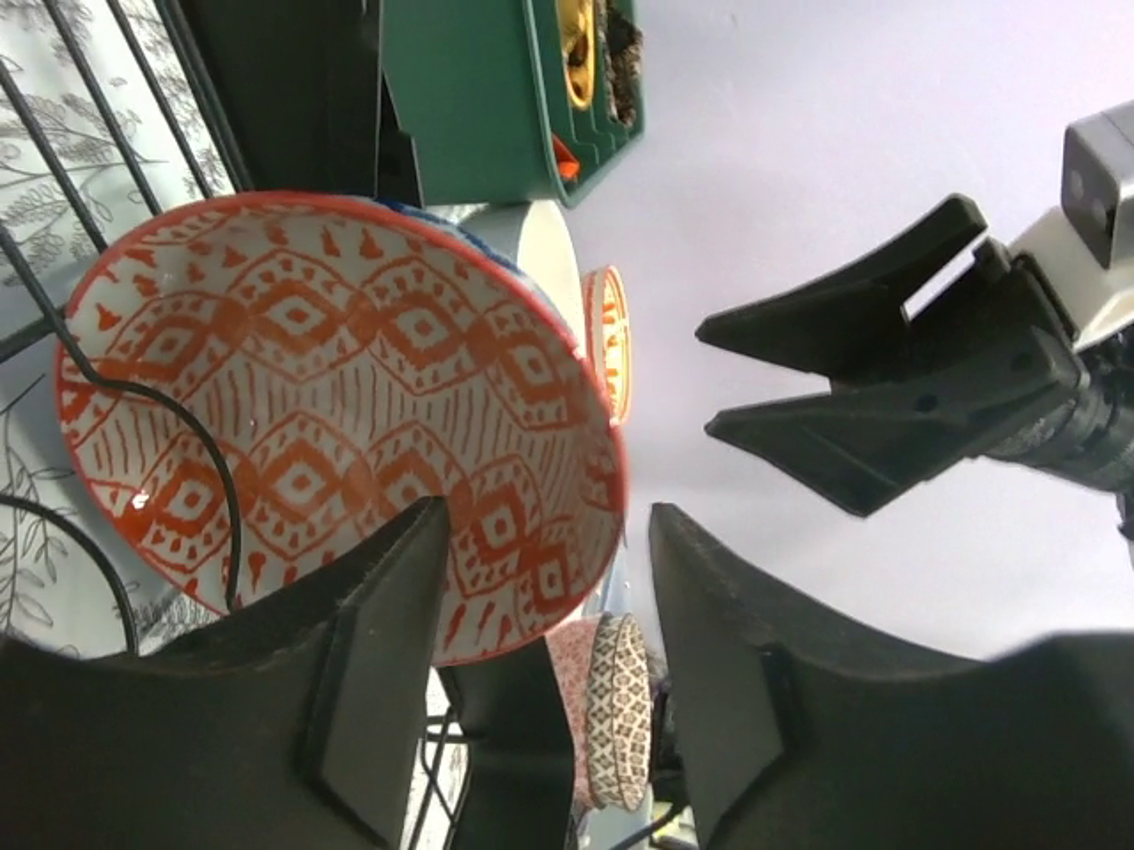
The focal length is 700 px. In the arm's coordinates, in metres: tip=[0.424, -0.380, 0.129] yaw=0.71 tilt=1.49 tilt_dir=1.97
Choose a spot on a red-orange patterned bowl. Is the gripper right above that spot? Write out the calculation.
Red-orange patterned bowl: pixel (367, 367)
Where the gripper would land: (546, 515)
Gap right in the image ≈ -0.006 m
Gap up in the image ≈ 0.038 m
Image right, in the arm's axes = (cos(yaw), sin(yaw)) = (cos(0.71), sin(0.71)) = (0.758, 0.652)
Image up, in the arm's axes = (-sin(yaw), cos(yaw)) = (-0.652, 0.758)
Move = gap right × image right + gap up × image up = -0.006 × (0.758, 0.652) + 0.038 × (-0.652, 0.758) = (-0.029, 0.025) m
New position = tip + move = (0.424, -0.380) + (-0.029, 0.025) = (0.395, -0.355) m
Distance to move = √((-0.029)² + 0.025²) = 0.038 m
Lined up (within 0.02 m)? 0.038 ≥ 0.02, so no
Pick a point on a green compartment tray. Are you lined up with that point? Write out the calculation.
Green compartment tray: pixel (473, 69)
Where the gripper would land: (546, 515)
Gap right in the image ≈ 0.020 m, ignoring height (the point only appears left of the landing spot because of the viewpoint)
Gap up in the image ≈ 0.162 m
Image right, in the arm's axes = (cos(yaw), sin(yaw)) = (cos(0.71), sin(0.71)) = (0.758, 0.652)
Image up, in the arm's axes = (-sin(yaw), cos(yaw)) = (-0.652, 0.758)
Move = gap right × image right + gap up × image up = 0.020 × (0.758, 0.652) + 0.162 × (-0.652, 0.758) = (-0.090, 0.136) m
New position = tip + move = (0.424, -0.380) + (-0.090, 0.136) = (0.334, -0.244) m
Distance to move = √((-0.090)² + 0.136²) = 0.163 m
Lined up (within 0.02 m)? 0.163 ≥ 0.02, so no
